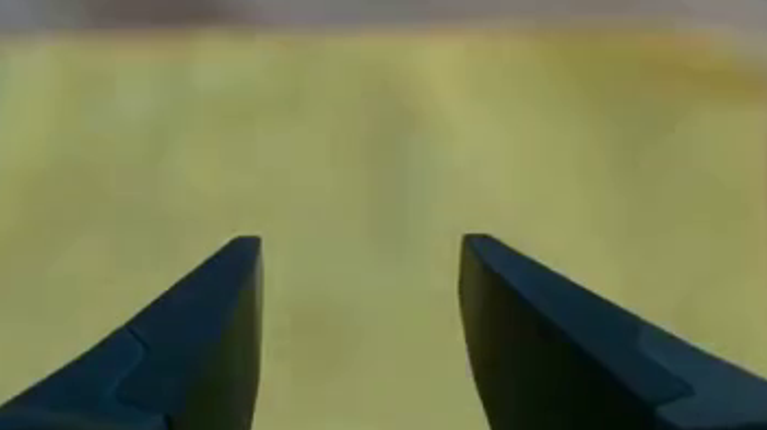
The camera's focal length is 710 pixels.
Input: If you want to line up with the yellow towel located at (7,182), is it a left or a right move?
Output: Left.
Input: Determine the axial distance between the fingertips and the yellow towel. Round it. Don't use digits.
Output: Four inches.
